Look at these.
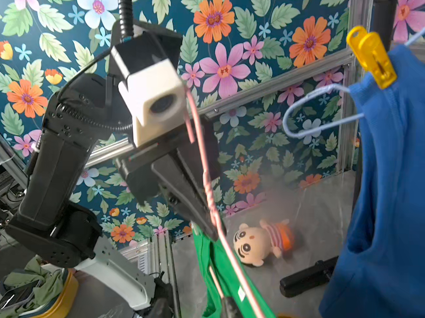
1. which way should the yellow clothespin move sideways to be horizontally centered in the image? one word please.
left
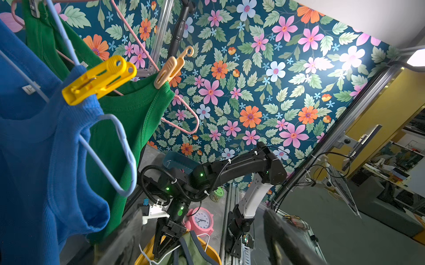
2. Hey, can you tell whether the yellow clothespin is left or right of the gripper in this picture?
left
